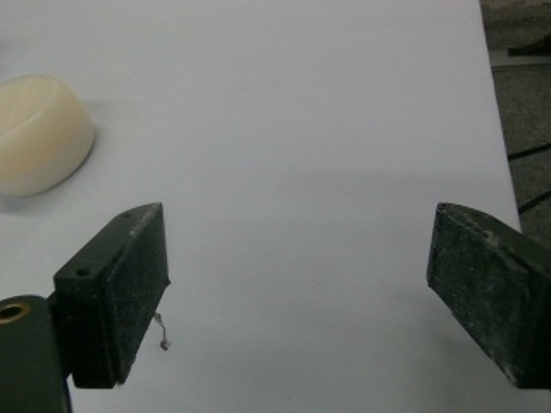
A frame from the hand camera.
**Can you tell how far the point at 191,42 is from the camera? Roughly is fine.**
Approximately 10 inches.

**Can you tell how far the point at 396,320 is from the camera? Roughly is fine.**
Approximately 5 inches.

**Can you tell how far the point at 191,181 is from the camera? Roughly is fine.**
Approximately 7 inches.

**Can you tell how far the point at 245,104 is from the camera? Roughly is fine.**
Approximately 8 inches.

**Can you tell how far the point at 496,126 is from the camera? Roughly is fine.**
Approximately 6 inches.

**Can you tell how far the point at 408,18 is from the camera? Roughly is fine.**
Approximately 8 inches.

